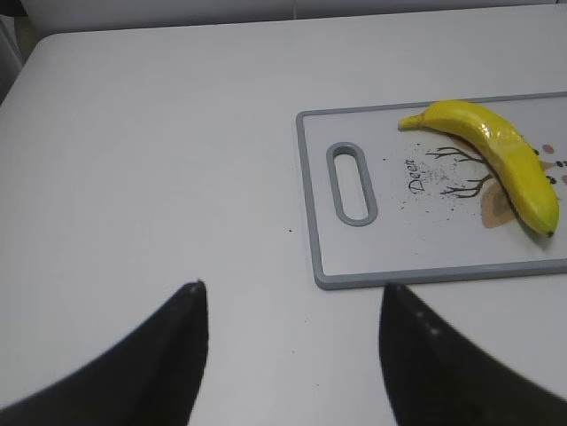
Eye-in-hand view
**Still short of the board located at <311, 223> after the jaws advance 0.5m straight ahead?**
no

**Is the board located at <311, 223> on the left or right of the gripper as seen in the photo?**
right

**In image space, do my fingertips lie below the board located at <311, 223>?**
yes

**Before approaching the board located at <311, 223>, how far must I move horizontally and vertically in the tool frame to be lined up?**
right: 0.020m, down: 0.092m

